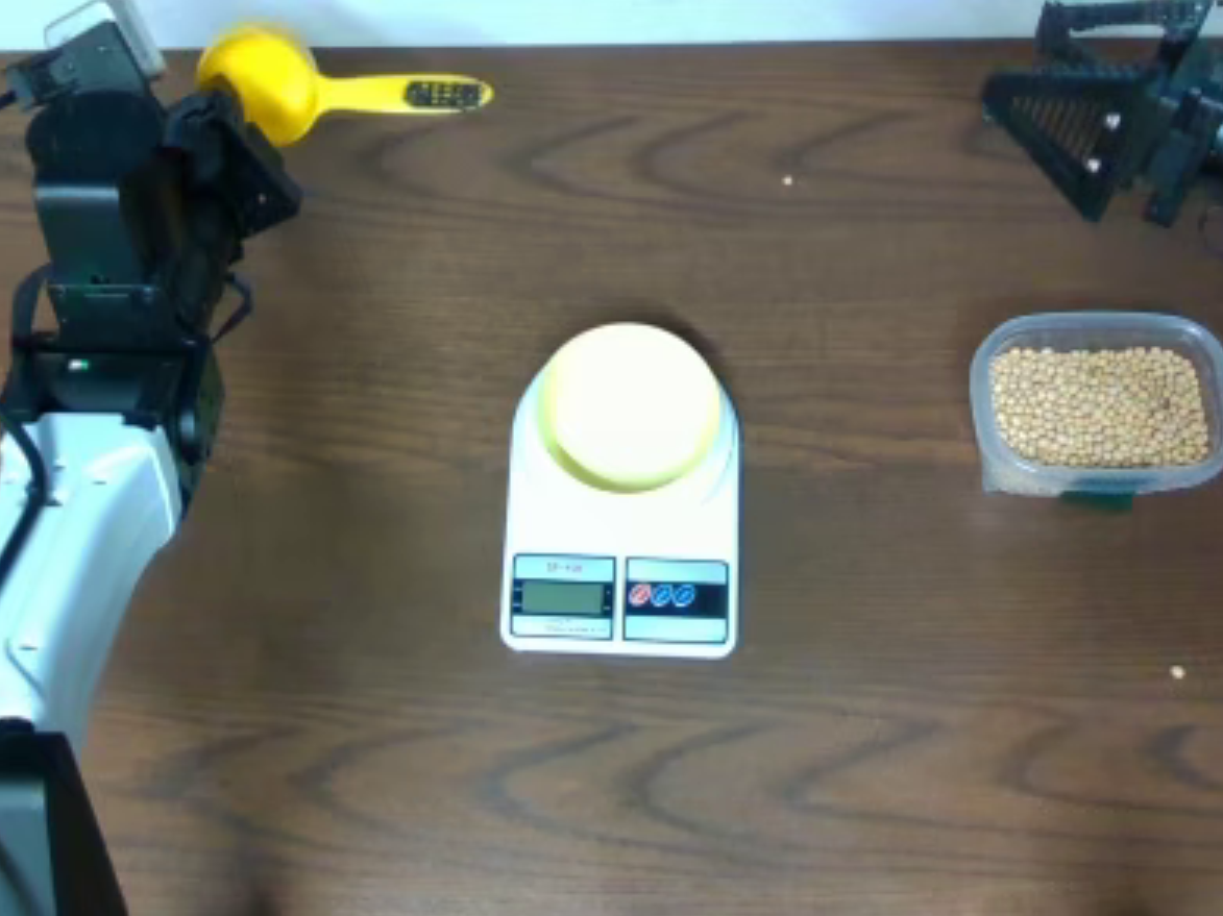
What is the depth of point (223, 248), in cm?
70.4
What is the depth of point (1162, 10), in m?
0.694
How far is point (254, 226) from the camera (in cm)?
73.8
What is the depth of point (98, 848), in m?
0.482
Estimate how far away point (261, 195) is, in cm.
72.2
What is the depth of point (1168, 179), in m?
0.661
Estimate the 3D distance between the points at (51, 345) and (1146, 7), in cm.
54.8
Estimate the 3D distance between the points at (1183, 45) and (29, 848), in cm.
63.9
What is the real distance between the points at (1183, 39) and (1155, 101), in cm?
12.3
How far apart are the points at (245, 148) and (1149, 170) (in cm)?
43.9
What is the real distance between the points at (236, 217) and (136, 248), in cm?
13.0
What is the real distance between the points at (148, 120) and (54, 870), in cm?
32.9
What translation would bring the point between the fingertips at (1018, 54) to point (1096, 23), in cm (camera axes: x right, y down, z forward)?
4.6, -2.2, 1.9
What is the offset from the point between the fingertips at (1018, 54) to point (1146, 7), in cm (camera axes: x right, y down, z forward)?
6.6, -2.6, 0.8
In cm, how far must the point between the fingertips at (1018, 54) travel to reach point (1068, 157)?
7.3
